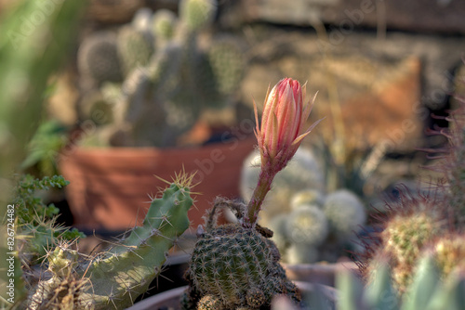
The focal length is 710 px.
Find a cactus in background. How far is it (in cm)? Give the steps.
Location: (306, 210)
Opposite edges: (247, 158), (351, 249)
Size in the image = sqrt((351 - 247)^2 + (249 - 158)^2) = 138 px
Physical size: about 13.8 cm
Distance from the camera = focal length * physical size / size in the image = 710 * 13.8 / 138 = 71.0 cm
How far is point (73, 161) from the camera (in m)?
0.830
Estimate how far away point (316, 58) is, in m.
0.958
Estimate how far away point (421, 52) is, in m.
0.916
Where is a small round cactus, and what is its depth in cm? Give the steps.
Location: (283, 182)
Opposite edges: (241, 195), (320, 169)
Size in the image = sqrt((320 - 241)^2 + (195 - 169)^2) = 83 px
Physical size: about 8.8 cm
Distance from the camera = focal length * physical size / size in the image = 710 * 8.8 / 83 = 75.3 cm
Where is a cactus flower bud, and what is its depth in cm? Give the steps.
Location: (279, 135)
Opposite edges: (251, 225), (294, 80)
Size in the image = sqrt((294 - 251)^2 + (225 - 80)^2) = 151 px
Physical size: about 9.5 cm
Distance from the camera = focal length * physical size / size in the image = 710 * 9.5 / 151 = 44.7 cm
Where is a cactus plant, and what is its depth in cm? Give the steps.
Location: (407, 236)
Opposite edges: (372, 277), (432, 198)
Size in the image = sqrt((432 - 372)^2 + (277 - 198)^2) = 99 px
Physical size: about 6.4 cm
Distance from the camera = focal length * physical size / size in the image = 710 * 6.4 / 99 = 45.9 cm
